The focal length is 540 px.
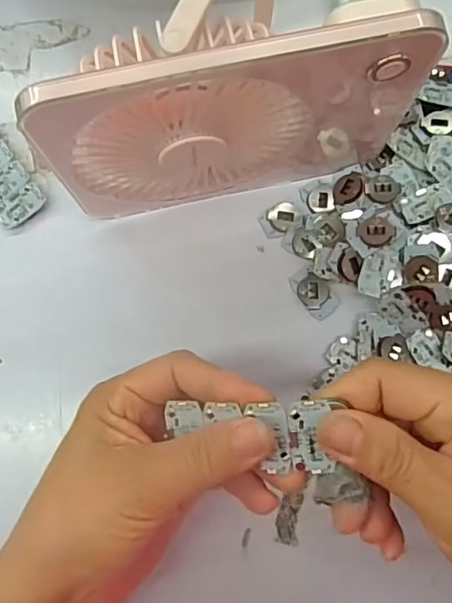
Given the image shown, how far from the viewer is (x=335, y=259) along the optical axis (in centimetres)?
31.0

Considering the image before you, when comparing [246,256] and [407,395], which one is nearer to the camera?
[407,395]

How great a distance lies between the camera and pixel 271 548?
0.299 m

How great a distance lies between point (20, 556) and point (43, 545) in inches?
0.44

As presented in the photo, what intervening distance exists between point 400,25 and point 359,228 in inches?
4.89

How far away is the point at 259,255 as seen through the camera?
325 millimetres

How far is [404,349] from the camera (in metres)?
0.305

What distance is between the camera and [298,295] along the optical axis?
0.318 meters

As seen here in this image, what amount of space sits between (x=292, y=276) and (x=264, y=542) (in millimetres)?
146

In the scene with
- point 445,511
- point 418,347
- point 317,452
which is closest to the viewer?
point 445,511

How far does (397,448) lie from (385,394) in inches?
0.86

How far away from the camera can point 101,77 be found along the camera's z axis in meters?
0.198

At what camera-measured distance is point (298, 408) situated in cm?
22.2

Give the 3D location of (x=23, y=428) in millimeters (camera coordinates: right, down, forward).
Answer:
(-114, 71, 308)

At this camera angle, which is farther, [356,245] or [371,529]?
[356,245]

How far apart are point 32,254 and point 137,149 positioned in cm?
10.8

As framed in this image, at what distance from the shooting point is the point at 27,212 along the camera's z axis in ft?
1.058

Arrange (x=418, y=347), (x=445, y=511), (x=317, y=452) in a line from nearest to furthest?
(x=445, y=511) → (x=317, y=452) → (x=418, y=347)

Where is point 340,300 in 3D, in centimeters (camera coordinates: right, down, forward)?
(6.7, -0.1, 31.7)

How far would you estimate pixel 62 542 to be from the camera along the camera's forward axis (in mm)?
220

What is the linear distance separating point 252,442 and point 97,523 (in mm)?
68

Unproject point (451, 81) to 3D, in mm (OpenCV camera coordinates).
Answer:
(142, -138, 331)

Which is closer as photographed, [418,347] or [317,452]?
[317,452]
